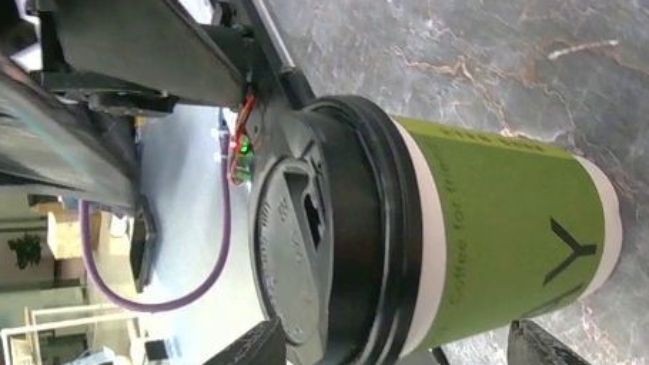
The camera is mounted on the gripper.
A grasp on the cup at (437, 231) requires a jaw opening of about 0.068 meters.
The depth of the cup at (437, 231) is 0.162 meters.
Tip to tip, the cup at (437, 231) measures about 0.118 meters.
